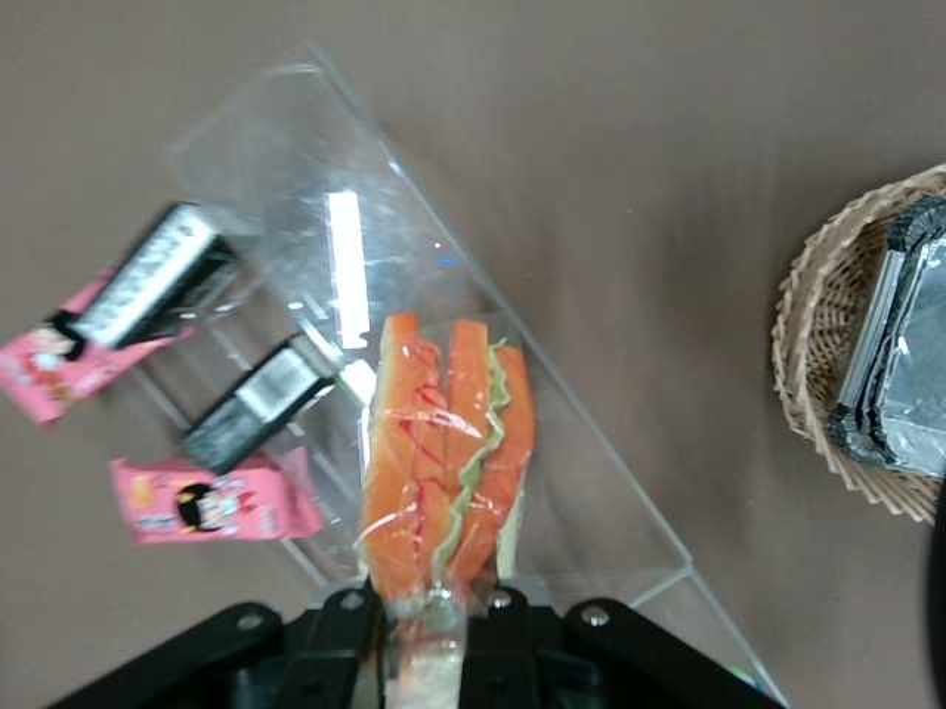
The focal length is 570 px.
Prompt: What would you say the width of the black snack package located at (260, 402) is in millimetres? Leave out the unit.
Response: 28

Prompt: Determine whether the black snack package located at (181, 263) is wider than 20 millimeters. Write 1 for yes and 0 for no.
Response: 1

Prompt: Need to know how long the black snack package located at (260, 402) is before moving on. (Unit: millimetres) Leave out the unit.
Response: 77

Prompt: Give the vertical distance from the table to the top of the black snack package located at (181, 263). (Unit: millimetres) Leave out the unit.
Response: 146

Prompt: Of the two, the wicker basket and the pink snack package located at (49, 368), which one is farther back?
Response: wicker basket

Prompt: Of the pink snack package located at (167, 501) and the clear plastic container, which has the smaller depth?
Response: clear plastic container

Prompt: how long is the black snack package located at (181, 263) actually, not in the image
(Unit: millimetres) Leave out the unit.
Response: 74

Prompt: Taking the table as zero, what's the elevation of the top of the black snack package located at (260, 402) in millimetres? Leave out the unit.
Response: 146

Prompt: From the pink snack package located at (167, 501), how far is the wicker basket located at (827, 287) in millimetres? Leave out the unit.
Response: 454

